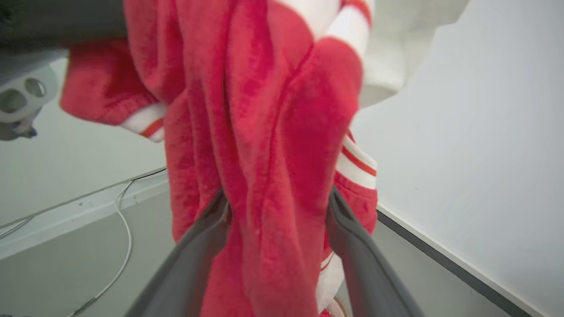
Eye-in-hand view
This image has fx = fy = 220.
1. Figure out whether pixel [454, 197] or pixel [507, 130] is nearer the camera.
Pixel [507, 130] is nearer the lens.
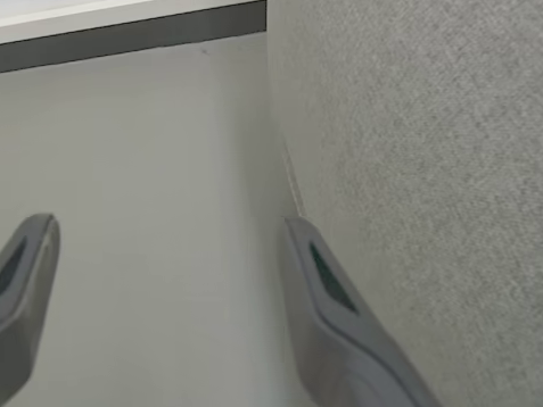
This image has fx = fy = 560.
2. Figure out whether pixel [387, 42] or pixel [343, 352] is nearer the camera.
Pixel [343, 352] is nearer the lens.
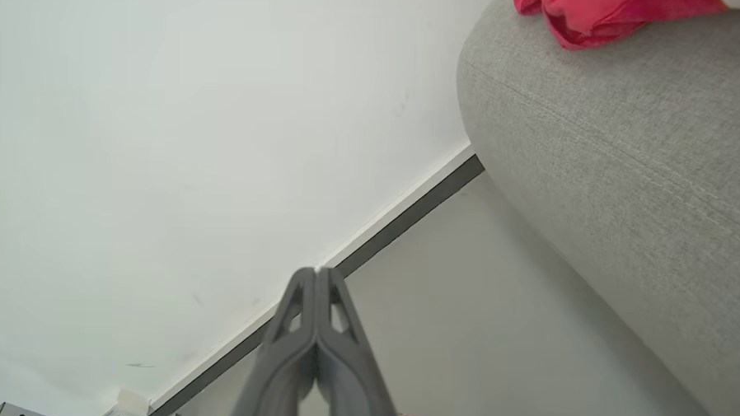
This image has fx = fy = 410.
3. Figure out whether pixel [16, 409] or pixel [569, 276] is nearer the camera.
Pixel [569, 276] is nearer the lens.
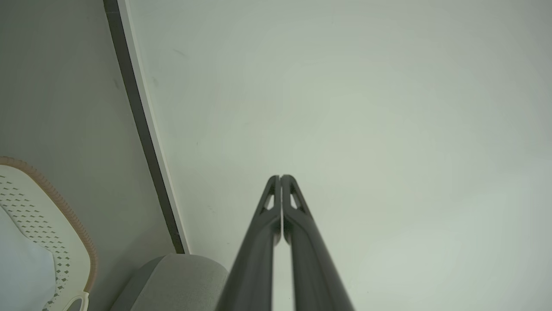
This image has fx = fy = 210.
4. Figure out whether pixel [345, 20] or pixel [244, 106] is nearer the camera.
Pixel [345, 20] is nearer the lens.
